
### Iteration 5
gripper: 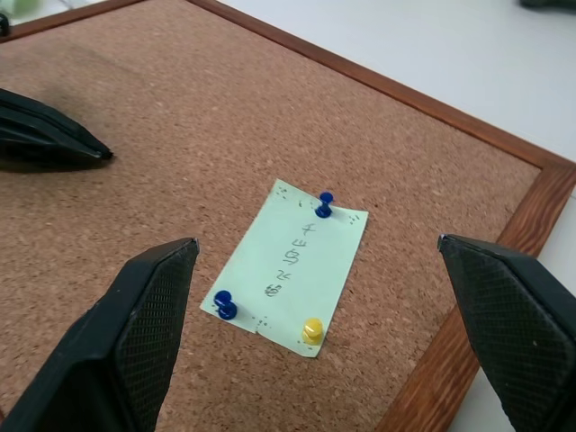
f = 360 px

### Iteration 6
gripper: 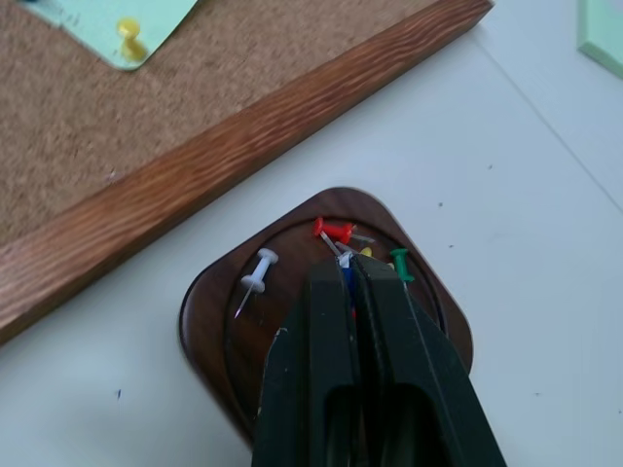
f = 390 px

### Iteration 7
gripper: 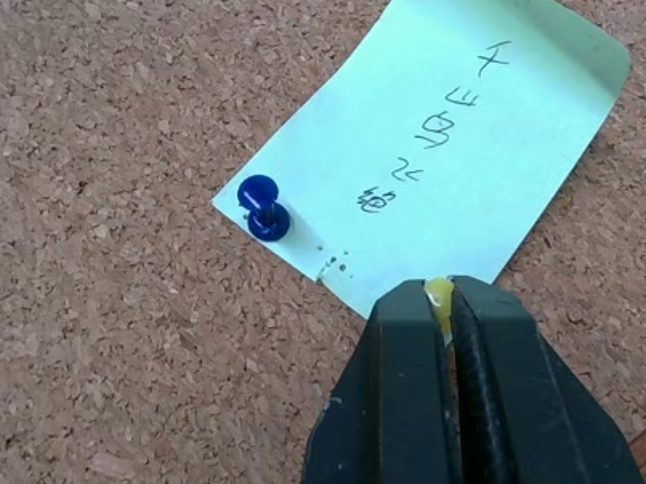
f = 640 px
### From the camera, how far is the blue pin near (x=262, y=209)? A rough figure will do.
Approx. 0.11 metres

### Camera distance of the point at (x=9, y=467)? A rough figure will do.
Approx. 0.10 metres

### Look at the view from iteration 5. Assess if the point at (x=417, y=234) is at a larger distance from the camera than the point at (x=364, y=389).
Yes

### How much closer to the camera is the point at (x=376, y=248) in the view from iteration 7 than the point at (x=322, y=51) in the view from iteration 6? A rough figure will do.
0.04 metres

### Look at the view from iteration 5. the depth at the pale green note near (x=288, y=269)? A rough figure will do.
Approx. 0.16 metres

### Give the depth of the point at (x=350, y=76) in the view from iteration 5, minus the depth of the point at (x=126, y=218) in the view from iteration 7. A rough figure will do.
0.14 metres

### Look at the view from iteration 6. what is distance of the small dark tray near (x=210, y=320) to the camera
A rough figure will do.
Approx. 0.11 metres

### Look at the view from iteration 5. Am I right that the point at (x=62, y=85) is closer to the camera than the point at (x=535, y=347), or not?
No

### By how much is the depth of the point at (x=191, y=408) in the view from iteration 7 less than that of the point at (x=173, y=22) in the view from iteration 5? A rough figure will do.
0.20 metres

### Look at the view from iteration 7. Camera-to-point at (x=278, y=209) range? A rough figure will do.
Approx. 0.12 metres

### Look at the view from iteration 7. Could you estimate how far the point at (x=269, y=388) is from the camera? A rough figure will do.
Approx. 0.11 metres

